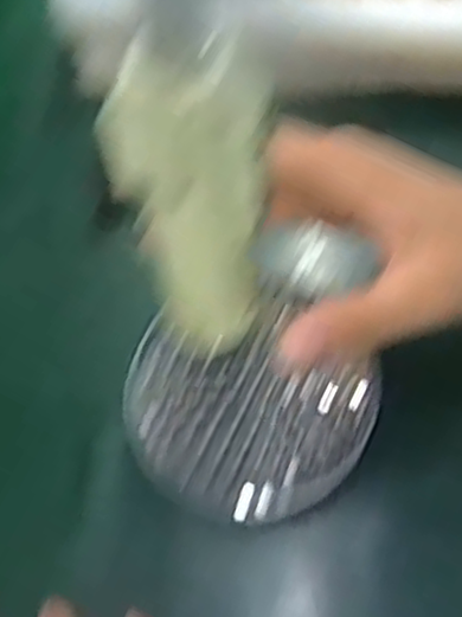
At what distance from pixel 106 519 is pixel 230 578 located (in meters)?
0.06

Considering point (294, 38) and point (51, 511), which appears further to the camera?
point (294, 38)

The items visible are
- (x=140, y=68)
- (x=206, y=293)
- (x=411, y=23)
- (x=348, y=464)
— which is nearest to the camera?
(x=140, y=68)

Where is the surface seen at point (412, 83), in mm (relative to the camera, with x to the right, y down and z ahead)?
(112, -139, 511)

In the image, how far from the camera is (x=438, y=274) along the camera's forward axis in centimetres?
33.4

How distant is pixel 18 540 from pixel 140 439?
2.75 inches

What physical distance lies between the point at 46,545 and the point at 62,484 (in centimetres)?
2.7

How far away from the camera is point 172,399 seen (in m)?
0.41

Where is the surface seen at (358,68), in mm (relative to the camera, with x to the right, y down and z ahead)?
(79, -148, 512)

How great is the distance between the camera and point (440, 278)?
0.33 m

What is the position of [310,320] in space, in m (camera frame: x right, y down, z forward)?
(0.030, 0.004, 0.324)

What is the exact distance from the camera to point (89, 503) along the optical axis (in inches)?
16.62

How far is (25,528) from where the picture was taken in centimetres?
41.2

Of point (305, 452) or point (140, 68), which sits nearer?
point (140, 68)

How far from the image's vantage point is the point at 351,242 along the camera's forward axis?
32.5 cm

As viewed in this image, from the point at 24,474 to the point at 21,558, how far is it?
3.6cm

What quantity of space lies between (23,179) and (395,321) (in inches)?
10.69

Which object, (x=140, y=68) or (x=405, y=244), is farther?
(x=405, y=244)

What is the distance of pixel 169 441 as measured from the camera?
0.41 meters

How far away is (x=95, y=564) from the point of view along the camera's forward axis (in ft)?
1.36

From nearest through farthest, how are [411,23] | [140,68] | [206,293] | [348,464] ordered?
[140,68], [206,293], [348,464], [411,23]

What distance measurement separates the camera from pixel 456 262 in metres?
0.34
